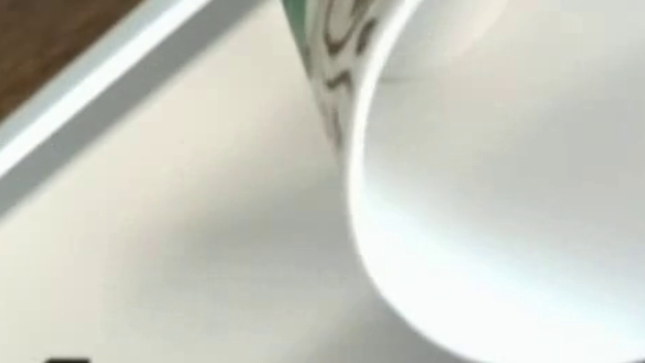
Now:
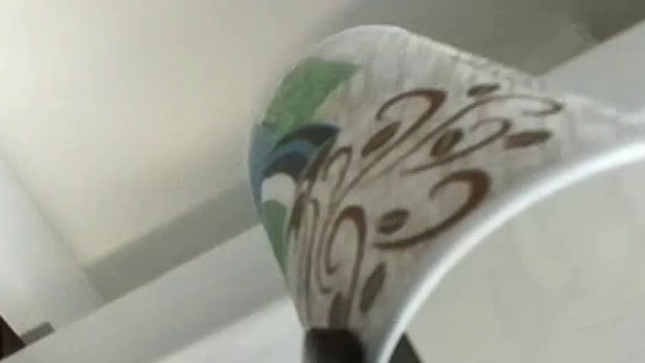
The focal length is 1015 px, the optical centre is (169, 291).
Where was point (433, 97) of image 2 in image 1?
moved
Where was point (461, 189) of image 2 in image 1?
moved
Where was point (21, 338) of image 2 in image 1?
out of view
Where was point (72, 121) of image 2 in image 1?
out of view
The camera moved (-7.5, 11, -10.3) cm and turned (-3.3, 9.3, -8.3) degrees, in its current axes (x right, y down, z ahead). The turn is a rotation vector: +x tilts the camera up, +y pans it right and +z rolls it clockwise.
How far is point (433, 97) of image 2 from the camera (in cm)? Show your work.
Match in image 1: it moved, so can't triangulate
Depth ~ 17.7 cm
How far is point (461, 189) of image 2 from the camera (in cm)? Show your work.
Match in image 1: it moved, so can't triangulate
Depth ~ 15.1 cm
